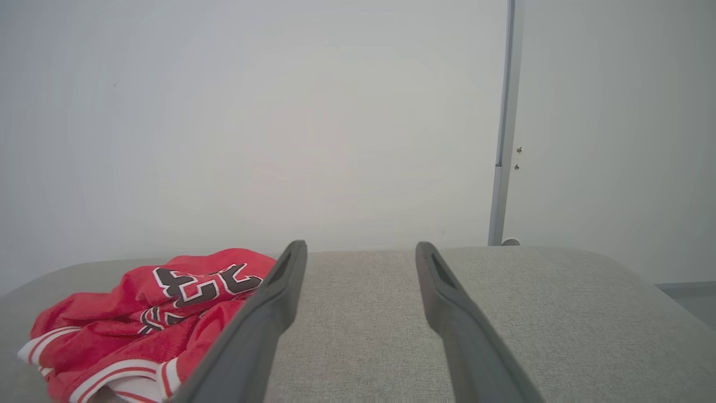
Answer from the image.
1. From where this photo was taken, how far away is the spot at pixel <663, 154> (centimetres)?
Approx. 60.6 centimetres
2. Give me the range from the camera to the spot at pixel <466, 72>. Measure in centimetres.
Approx. 52.8 centimetres
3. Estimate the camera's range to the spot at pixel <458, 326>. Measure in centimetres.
Approx. 7.1 centimetres
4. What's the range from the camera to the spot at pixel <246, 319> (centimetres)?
Approx. 7.6 centimetres
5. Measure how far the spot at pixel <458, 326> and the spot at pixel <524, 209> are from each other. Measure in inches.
Approx. 27.6 inches
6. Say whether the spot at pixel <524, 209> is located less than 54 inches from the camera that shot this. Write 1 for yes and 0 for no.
1
